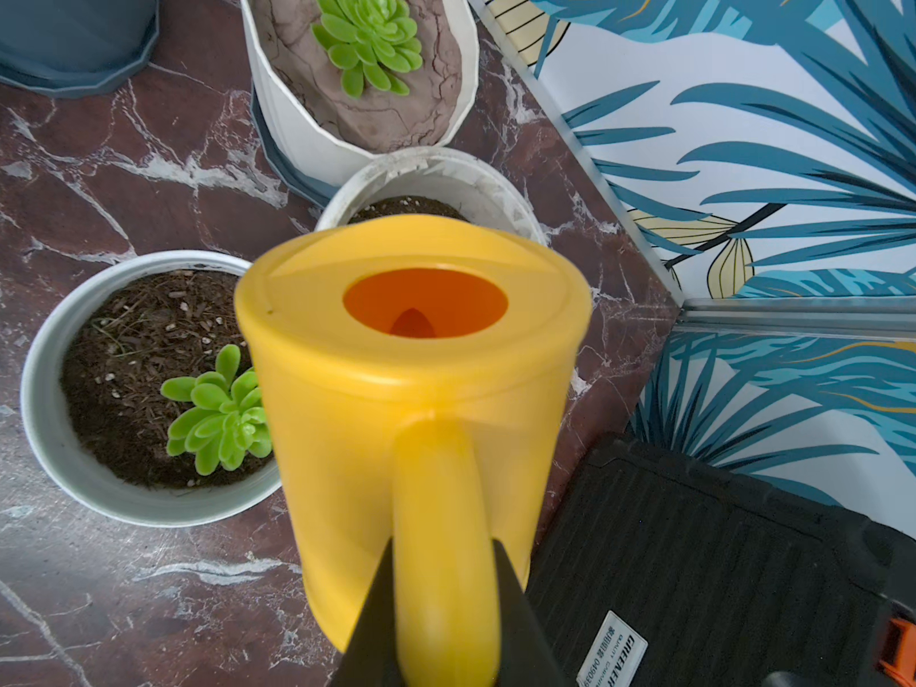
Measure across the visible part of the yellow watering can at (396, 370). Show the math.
Real span ≈ 13.5 cm
Edges: (332, 642), (433, 216)
Apparent span = √((433 − 332)² + (642 − 216)²) = 438 px
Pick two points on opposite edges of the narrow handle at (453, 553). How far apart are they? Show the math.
Real span ≈ 1.5 cm
Edges: (393, 555), (492, 552)
Apparent span = √((492 − 393)² + (555 − 552)²) = 99 px
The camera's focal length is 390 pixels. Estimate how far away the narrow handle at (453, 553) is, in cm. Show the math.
Distance from the camera = focal length × real span ÷ apparent span = 390 × 1.5 ÷ 99 = 5.9 cm
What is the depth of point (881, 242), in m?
0.394
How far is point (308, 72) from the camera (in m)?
0.222
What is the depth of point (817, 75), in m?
0.317
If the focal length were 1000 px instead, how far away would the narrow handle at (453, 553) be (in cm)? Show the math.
Distance from the camera = focal length × real span ÷ apparent span = 1000 × 1.5 ÷ 99 = 15.2 cm
